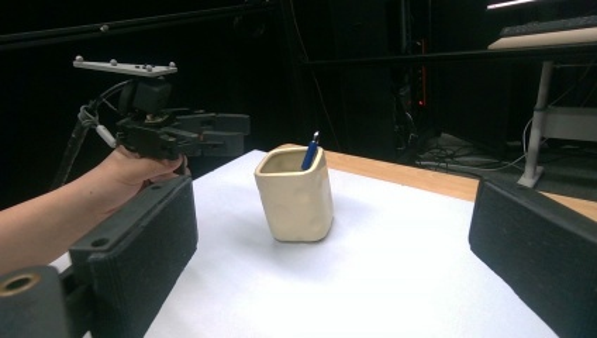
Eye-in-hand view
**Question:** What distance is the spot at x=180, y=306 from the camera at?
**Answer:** 0.346 metres

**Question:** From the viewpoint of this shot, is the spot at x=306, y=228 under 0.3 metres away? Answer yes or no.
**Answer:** No

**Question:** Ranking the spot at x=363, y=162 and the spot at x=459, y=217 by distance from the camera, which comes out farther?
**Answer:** The spot at x=363, y=162

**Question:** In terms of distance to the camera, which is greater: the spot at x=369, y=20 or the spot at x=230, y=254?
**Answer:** The spot at x=369, y=20

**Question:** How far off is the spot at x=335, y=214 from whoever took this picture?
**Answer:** 0.459 metres

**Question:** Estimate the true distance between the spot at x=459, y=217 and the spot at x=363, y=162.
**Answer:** 0.263 metres

